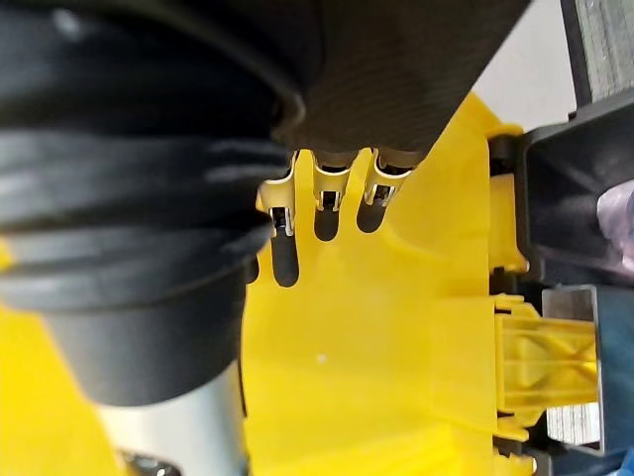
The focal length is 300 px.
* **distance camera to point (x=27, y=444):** 13.2 centimetres.
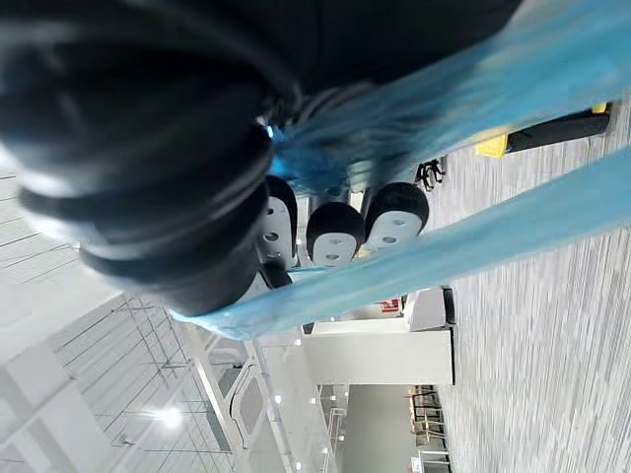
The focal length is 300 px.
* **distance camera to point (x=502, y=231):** 6.6 centimetres.
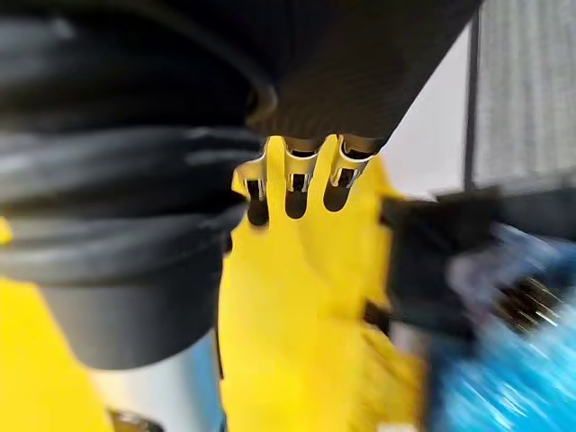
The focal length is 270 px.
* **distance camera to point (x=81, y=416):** 15.4 centimetres.
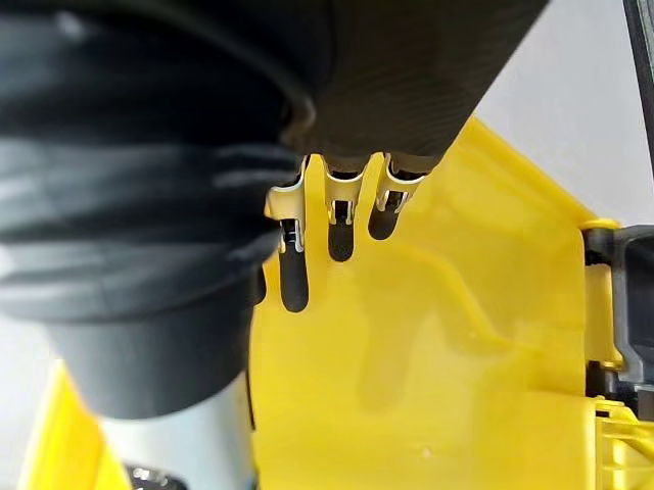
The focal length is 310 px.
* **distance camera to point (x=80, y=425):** 12.6 centimetres.
